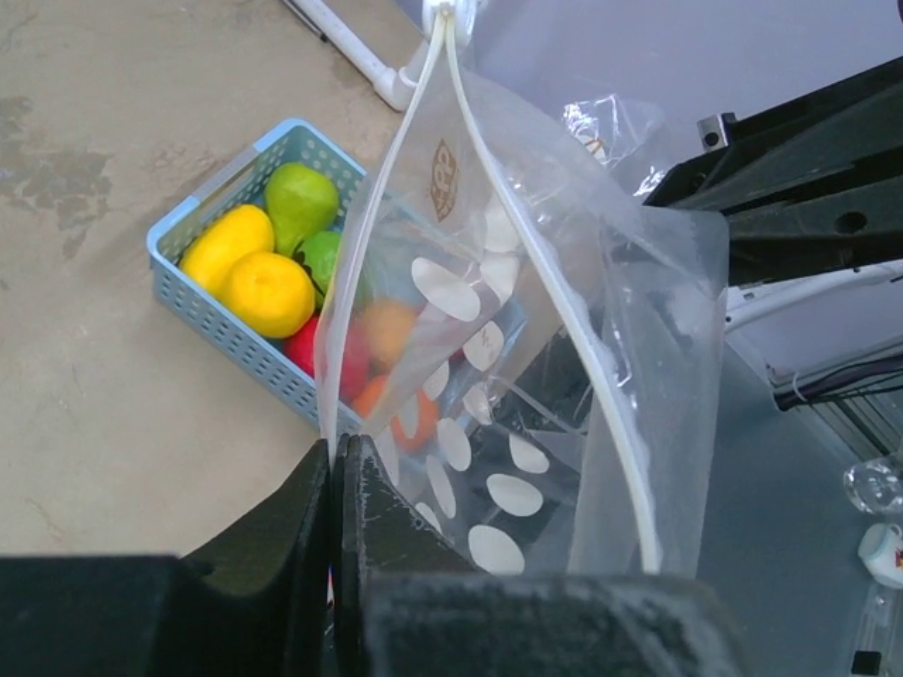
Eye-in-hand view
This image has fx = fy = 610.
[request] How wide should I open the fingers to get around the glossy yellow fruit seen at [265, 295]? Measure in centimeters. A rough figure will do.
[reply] 7 cm
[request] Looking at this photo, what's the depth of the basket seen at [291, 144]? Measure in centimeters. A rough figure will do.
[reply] 58 cm
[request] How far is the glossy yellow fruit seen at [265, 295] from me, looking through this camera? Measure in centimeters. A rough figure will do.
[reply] 48 cm
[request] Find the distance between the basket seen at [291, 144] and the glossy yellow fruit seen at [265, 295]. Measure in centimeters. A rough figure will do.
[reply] 18 cm
